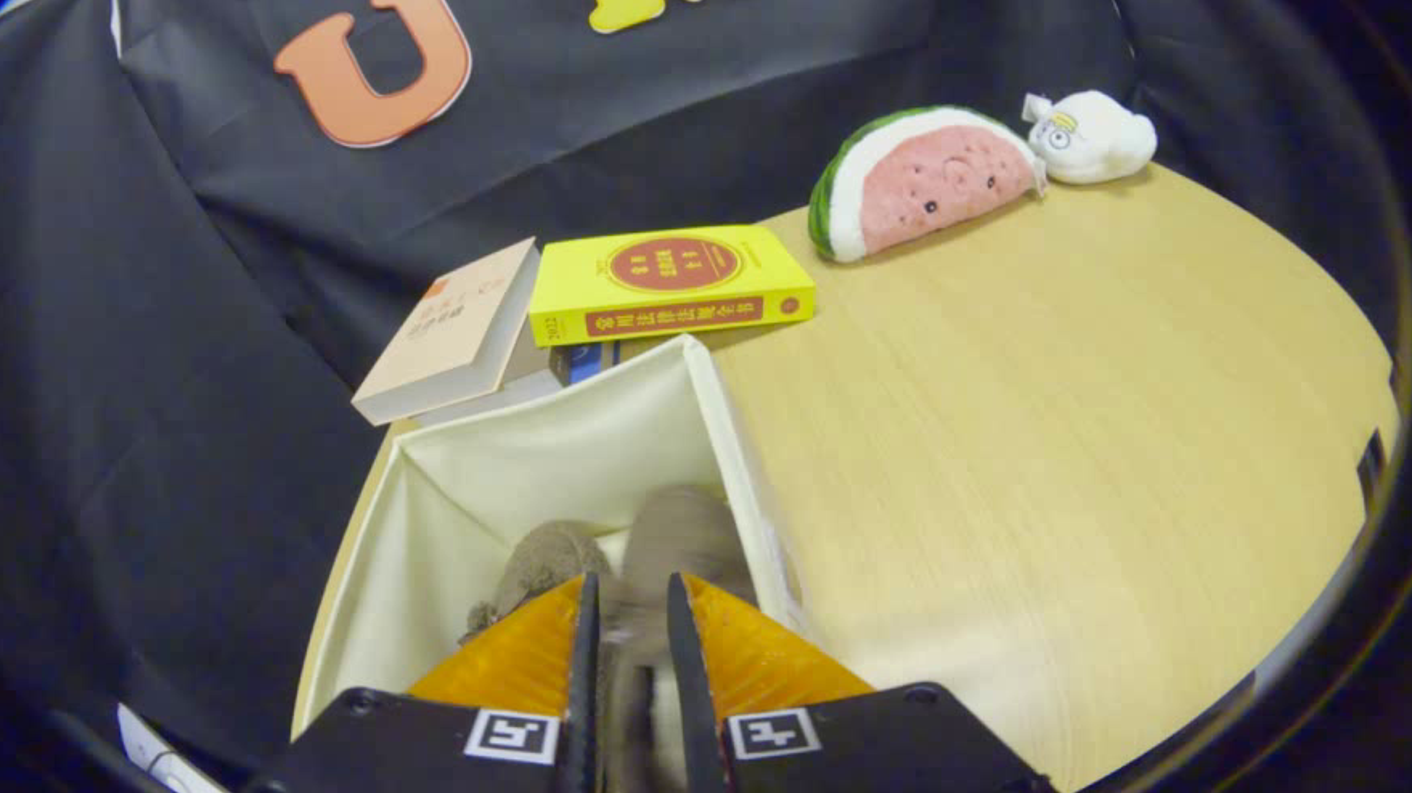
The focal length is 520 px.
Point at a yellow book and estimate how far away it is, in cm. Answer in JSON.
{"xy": [669, 283], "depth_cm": 48.8}
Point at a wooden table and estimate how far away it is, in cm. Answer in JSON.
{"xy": [1051, 442], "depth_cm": 26.7}
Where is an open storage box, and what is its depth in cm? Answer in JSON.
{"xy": [442, 520], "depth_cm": 28.6}
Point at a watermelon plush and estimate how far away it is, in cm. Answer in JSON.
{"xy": [927, 180], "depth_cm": 45.6}
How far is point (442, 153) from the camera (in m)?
0.711
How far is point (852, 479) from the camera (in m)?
0.329
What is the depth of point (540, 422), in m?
0.273
